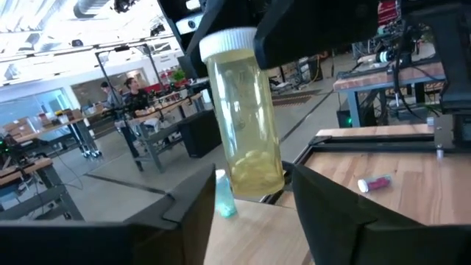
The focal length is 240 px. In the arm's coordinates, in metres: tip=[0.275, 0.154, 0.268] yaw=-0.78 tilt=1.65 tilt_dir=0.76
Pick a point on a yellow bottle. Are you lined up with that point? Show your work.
Yellow bottle: pixel (241, 121)
Where the gripper would land if it went straight down: below the picture
Offset right in the picture ≈ 0.001 m
Offset up in the picture ≈ -0.012 m (as if seen from straight overhead; perspective puts the point's pixel above the landing spot)
Picture right, in the arm's axes = (cos(yaw), sin(yaw)) = (cos(-0.78), sin(-0.78)) = (0.711, -0.703)
Picture up, in the arm's axes = (-sin(yaw), cos(yaw)) = (0.703, 0.711)
Move = offset right × picture right + offset up × picture up = 0.001 × (0.711, -0.703) + (-0.012) × (0.703, 0.711) = (-0.008, -0.009) m
New position = tip + move = (0.275, 0.154) + (-0.008, -0.009) = (0.267, 0.145) m
Length of the move = √((-0.008)² + (-0.009)²) = 0.012 m
Lined up (within 0.02 m)? 0.012 < 0.02, so yes
